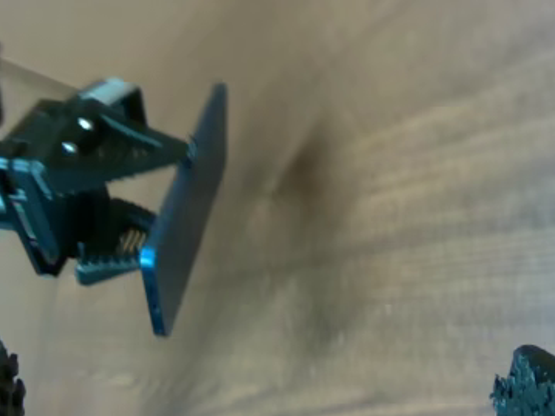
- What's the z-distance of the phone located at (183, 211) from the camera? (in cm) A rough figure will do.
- It's roughly 27 centimeters from the lens.
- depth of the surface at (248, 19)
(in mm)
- The camera is 546 millimeters from the surface at (248, 19).
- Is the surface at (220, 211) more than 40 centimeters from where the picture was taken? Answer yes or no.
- Yes.
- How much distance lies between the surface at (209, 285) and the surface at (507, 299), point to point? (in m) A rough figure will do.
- I'd say 0.29 meters.
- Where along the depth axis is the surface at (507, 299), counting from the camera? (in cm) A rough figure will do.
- The surface at (507, 299) sits about 24 centimeters away.
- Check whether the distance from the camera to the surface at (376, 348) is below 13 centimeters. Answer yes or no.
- No.
